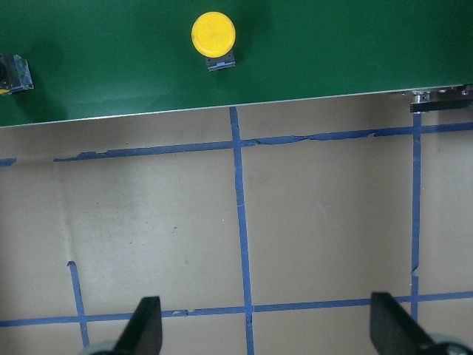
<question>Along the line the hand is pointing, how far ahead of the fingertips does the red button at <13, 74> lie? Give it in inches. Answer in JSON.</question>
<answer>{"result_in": 8.8}</answer>
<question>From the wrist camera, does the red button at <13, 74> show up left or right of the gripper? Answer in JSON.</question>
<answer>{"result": "left"}</answer>
